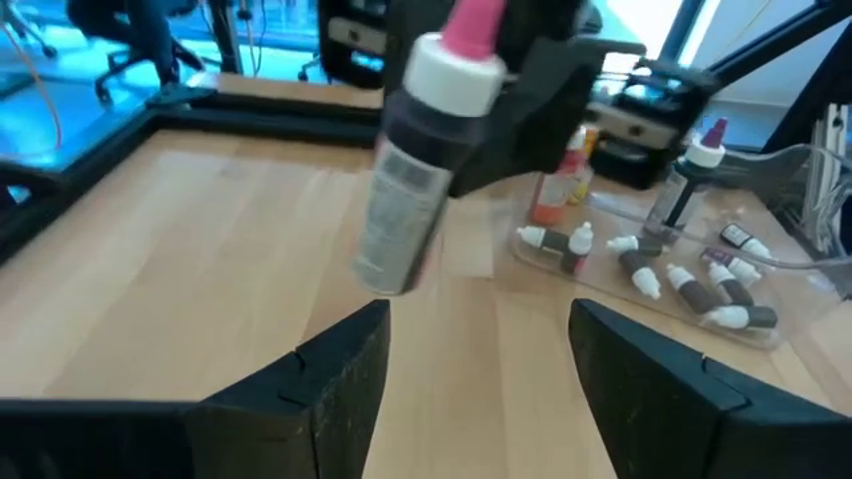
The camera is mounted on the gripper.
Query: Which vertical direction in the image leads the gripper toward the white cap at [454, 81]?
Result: Up.
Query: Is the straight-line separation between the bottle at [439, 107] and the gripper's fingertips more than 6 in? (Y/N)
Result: N.
